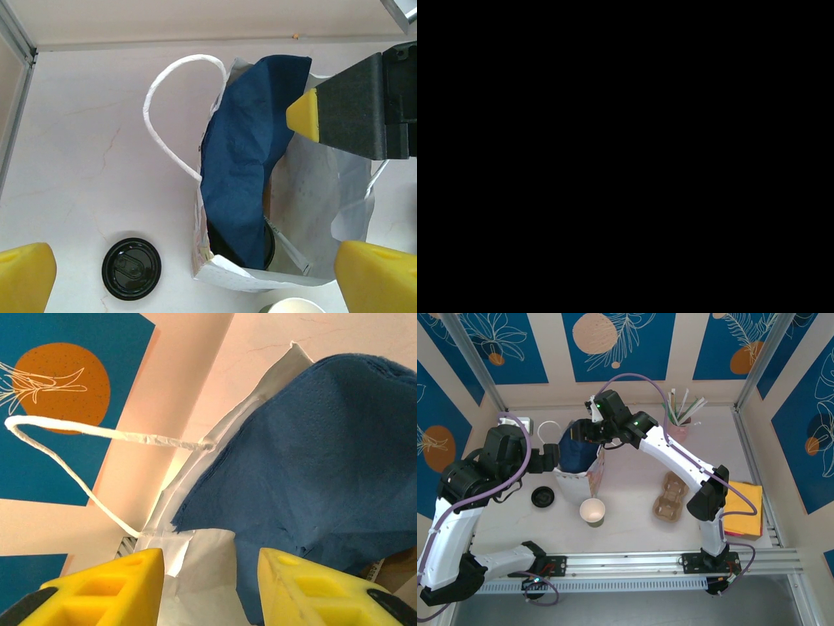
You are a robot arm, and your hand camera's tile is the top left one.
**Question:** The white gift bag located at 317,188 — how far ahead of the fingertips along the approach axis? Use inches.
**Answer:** 7.7 in from the fingertips.

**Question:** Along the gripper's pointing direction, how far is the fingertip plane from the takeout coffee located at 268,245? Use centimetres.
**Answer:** Around 19.4 cm to go.

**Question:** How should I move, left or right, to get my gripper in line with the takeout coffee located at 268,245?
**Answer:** For the takeout coffee located at 268,245, it's right.

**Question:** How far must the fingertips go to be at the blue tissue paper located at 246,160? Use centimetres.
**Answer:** About 21.9 cm.

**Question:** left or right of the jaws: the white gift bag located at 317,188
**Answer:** It's right for the white gift bag located at 317,188.

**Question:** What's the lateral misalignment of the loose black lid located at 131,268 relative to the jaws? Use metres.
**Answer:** About 0.095 m to the left.

